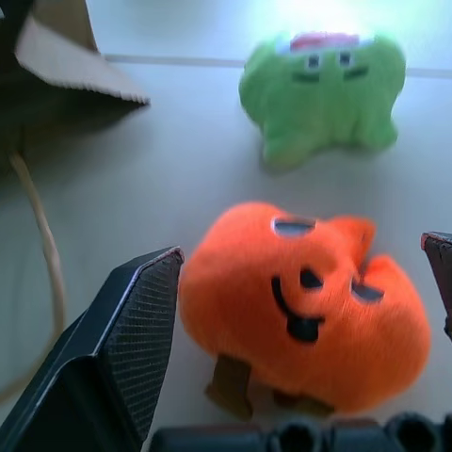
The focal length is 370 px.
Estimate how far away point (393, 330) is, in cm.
11.6
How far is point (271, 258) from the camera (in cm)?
12.0
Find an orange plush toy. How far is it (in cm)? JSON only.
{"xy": [302, 306], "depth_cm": 11.4}
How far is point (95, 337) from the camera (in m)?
0.063
